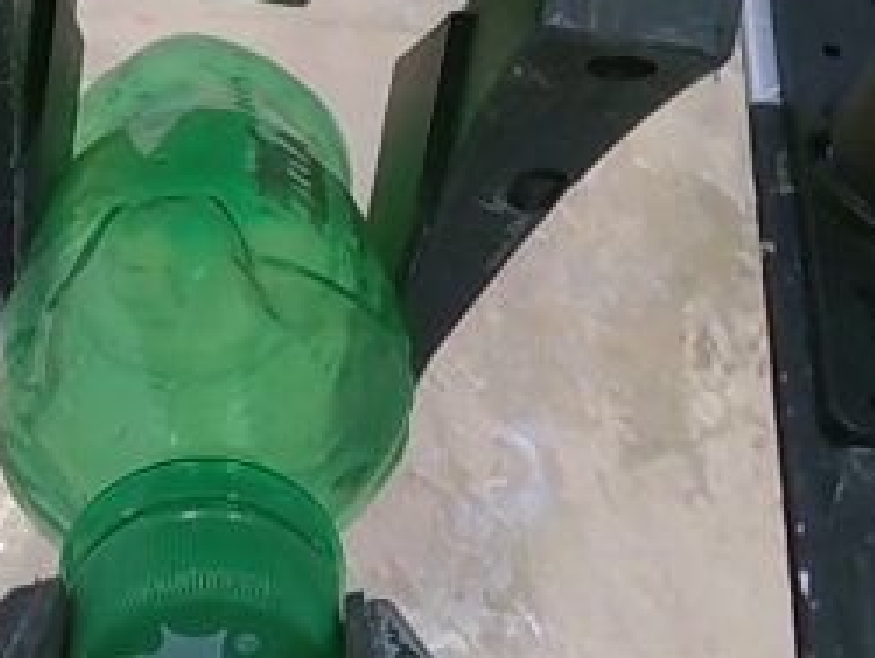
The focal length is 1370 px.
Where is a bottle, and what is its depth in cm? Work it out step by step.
Position in the image: (204, 348)
Opposite edges: (1, 362), (395, 461)
Span in pixels = √((395 − 1)² + (461 − 362)²) = 406 px
Physical span ≈ 5.4 cm
Distance from the camera = focal length × physical span ÷ span in pixels = 1370 × 5.4 ÷ 406 = 18.2 cm
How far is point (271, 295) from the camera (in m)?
0.175
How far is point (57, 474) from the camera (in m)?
0.170
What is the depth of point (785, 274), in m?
0.436
